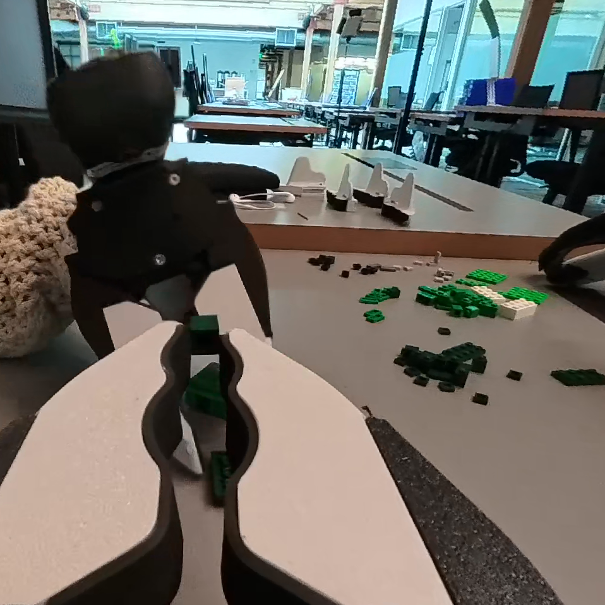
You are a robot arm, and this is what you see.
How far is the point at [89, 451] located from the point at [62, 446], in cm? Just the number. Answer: 0.5
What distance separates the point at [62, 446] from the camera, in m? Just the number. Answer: 0.078
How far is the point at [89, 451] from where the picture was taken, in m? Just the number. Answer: 0.078
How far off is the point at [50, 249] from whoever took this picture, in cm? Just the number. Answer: 30.7
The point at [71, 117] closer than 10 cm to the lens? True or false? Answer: false
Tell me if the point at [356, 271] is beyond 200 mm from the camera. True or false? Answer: true
